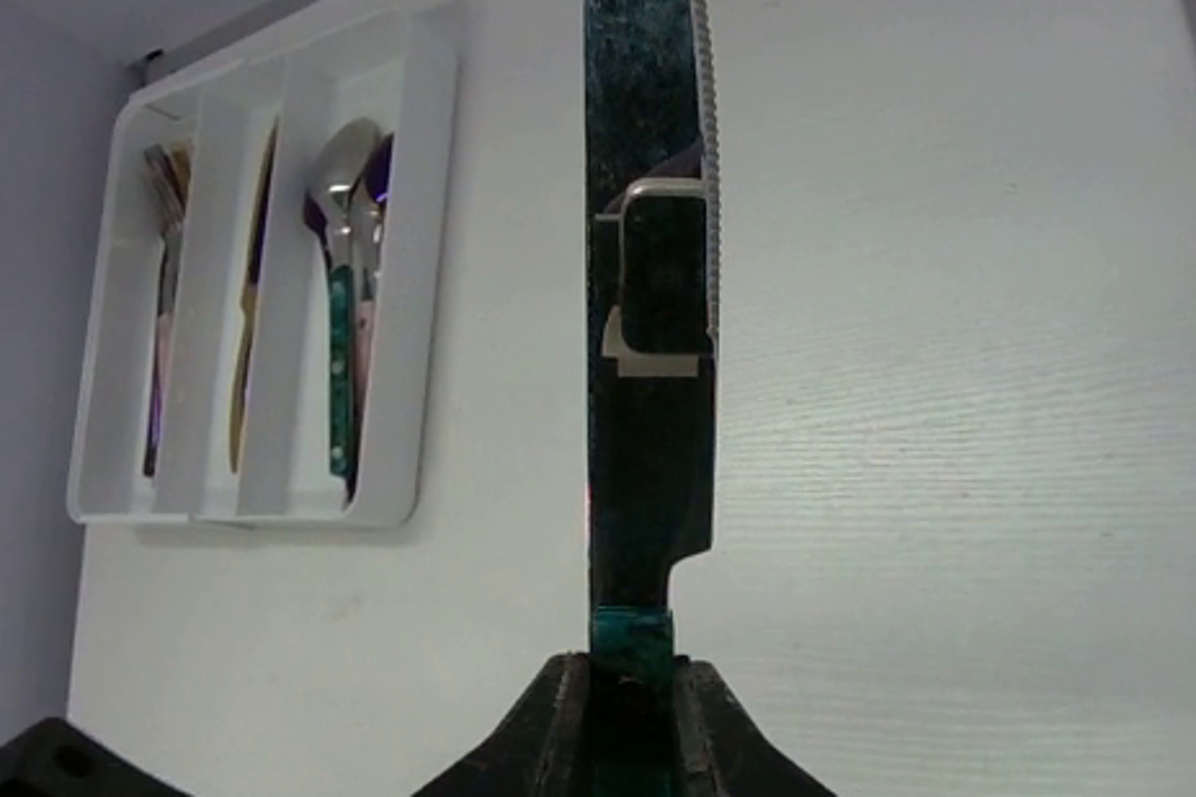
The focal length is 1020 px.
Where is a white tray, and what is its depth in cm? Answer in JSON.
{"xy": [235, 107], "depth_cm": 61.6}
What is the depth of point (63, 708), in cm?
71.9
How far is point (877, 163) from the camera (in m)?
0.390
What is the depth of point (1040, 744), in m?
0.331
